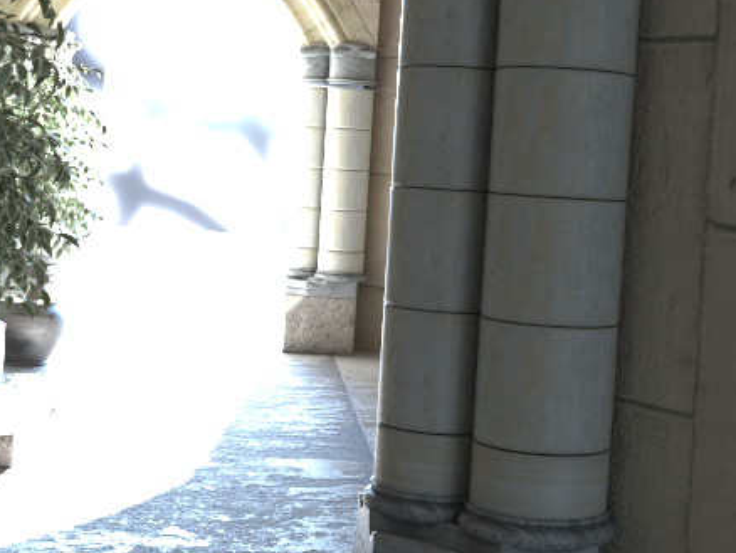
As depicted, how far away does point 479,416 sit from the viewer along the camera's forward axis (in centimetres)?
277

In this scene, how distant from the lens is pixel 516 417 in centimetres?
270

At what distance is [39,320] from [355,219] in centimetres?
197

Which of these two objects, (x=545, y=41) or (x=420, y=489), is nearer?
(x=545, y=41)

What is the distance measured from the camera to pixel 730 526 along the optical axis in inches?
102

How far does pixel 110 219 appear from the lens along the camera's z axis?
33.5 feet

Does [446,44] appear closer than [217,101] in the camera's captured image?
Yes

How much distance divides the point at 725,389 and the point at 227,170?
25.8 ft

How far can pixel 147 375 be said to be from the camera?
24.1 feet

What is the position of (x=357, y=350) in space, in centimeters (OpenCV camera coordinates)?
(-6, 43, 877)

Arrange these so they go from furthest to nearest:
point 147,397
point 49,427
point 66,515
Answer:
point 147,397 → point 49,427 → point 66,515

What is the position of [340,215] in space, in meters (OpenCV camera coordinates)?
(-0.15, -0.34, 8.44)

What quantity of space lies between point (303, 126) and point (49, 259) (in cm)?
161

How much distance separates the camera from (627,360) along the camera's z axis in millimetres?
2807

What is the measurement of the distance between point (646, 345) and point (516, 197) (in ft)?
1.24

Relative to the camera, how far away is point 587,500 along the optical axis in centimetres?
272

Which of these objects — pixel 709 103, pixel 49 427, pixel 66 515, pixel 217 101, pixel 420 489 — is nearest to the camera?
pixel 709 103

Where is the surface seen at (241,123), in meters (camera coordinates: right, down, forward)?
(-0.87, -1.05, 10.23)

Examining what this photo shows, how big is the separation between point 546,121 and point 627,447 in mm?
644

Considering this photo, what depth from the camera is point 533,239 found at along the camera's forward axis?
2667mm

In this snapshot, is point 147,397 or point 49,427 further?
point 147,397

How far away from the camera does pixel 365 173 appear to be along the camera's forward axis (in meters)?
8.48

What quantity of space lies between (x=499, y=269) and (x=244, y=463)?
284cm
